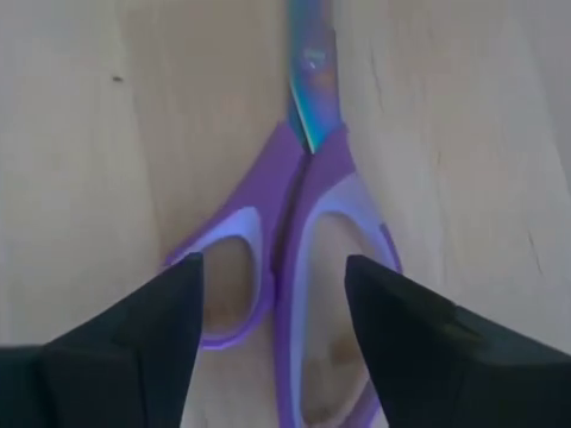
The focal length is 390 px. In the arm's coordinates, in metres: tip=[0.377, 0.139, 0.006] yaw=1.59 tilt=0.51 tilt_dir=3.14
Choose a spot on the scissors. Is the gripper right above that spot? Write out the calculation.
Scissors: pixel (301, 184)
Where the gripper would land: (274, 277)
Gap right in the picture ≈ 0.008 m
Gap up in the picture ≈ 0.028 m
Picture right, in the arm's axes = (cos(yaw), sin(yaw)) = (cos(1.59), sin(1.59)) = (-0.019, 1.000)
Picture up, in the arm's axes = (-sin(yaw), cos(yaw)) = (-1.000, -0.019)
Move = gap right * picture right + gap up * picture up = 0.008 * (-0.019, 1.000) + 0.028 * (-1.000, -0.019) = (-0.028, 0.007) m
New position = tip + move = (0.377, 0.139) + (-0.028, 0.007) = (0.349, 0.146) m
Distance to move = sqrt((-0.028)^2 + 0.007^2) = 0.029 m
Lined up (within 0.02 m)? 0.029 >= 0.02, so no
